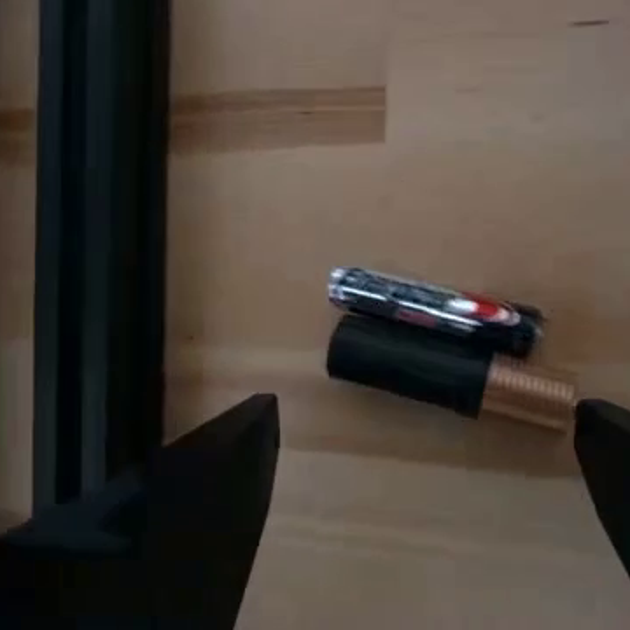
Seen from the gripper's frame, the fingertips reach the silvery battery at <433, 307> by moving 0.1 centimetres right, 1.9 centimetres up and 1.2 centimetres forward.
